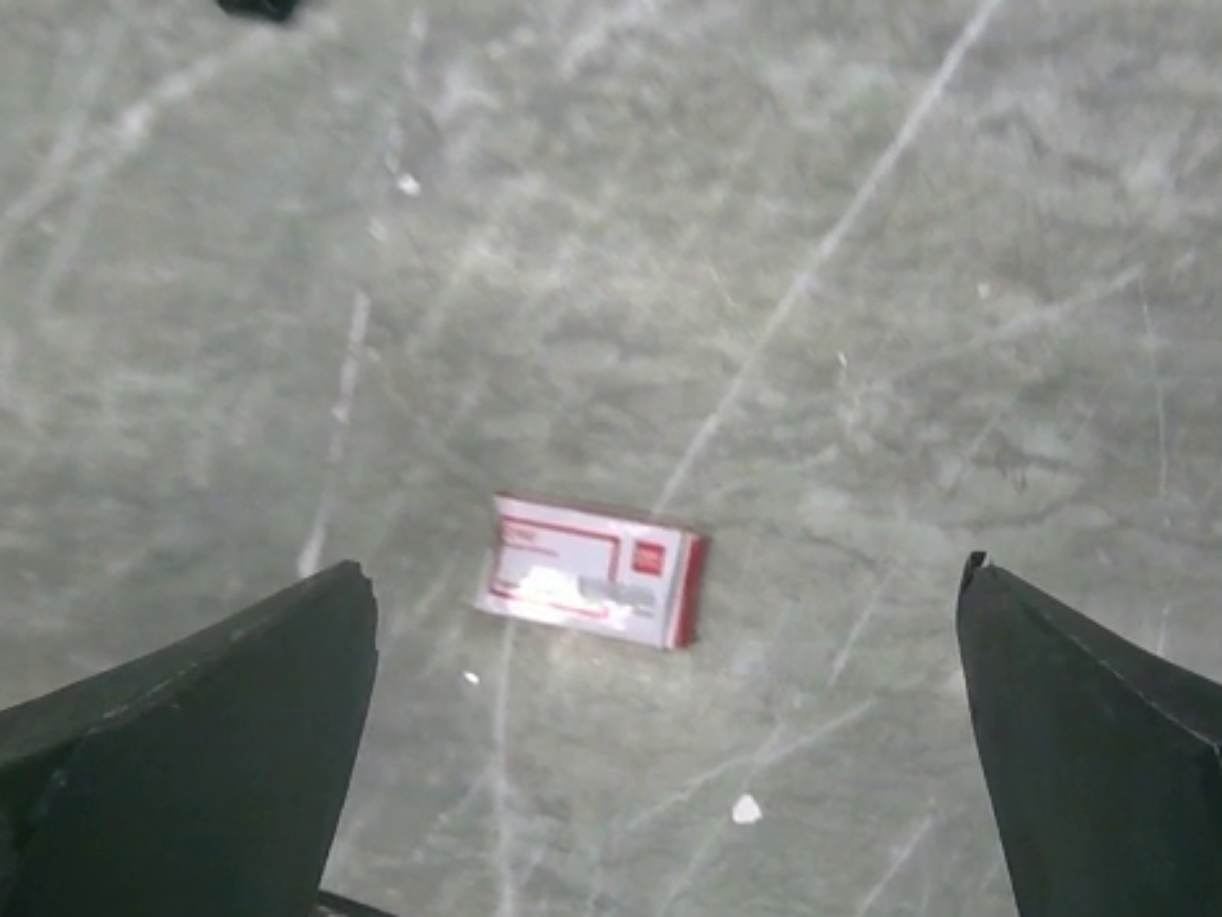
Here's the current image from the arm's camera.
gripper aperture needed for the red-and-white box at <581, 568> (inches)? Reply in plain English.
The red-and-white box at <581, 568> measures 1.5 in across.
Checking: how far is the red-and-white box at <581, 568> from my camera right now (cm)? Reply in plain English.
The red-and-white box at <581, 568> lies at roughly 33.2 cm from the camera.
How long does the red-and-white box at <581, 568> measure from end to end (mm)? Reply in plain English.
Lengthwise, the red-and-white box at <581, 568> comes in at around 69 mm.
